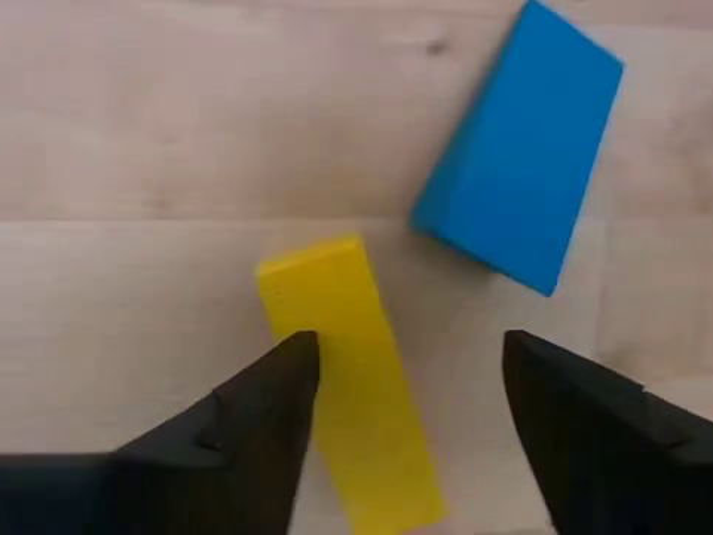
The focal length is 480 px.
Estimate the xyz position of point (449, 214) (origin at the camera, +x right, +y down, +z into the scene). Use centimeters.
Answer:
(1.9, -1.1, 9.9)

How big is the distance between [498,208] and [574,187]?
20 mm

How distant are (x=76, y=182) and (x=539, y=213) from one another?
10.2cm

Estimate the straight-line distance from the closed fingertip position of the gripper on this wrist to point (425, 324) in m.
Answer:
0.018

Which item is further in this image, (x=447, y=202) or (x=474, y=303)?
(x=474, y=303)

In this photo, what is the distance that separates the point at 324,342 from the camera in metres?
0.106

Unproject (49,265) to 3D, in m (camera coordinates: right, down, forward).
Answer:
(-0.070, -0.001, 0.110)

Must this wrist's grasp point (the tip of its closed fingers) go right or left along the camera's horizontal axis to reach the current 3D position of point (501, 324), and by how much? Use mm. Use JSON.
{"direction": "right", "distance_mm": 28}

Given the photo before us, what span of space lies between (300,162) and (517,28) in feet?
0.189

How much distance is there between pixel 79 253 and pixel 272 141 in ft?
0.168

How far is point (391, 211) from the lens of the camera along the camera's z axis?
11.7 cm

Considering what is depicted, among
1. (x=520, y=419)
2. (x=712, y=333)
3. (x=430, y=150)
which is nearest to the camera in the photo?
(x=520, y=419)

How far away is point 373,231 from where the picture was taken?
118 mm

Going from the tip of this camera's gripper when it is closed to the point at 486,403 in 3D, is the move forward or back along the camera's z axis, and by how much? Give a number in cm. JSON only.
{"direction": "forward", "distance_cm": 2.2}

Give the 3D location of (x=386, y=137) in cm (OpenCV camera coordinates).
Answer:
(0.7, -3.1, 11.4)

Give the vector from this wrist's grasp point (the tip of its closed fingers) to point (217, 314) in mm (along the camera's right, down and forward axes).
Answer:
(-45, -9, 8)

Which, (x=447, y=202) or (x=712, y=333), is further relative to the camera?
(x=712, y=333)

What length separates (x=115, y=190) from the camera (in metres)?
0.109

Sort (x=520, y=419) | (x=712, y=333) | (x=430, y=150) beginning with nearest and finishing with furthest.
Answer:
1. (x=520, y=419)
2. (x=430, y=150)
3. (x=712, y=333)

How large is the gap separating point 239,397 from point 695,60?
13.3 cm

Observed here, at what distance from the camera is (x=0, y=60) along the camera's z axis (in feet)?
0.330

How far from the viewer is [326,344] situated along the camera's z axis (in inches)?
4.19

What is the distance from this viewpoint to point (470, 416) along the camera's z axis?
0.132 metres

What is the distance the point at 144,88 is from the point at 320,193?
44mm

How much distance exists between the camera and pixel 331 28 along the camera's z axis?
4.22 inches

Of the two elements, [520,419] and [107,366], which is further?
[107,366]

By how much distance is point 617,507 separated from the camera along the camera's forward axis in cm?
6.4
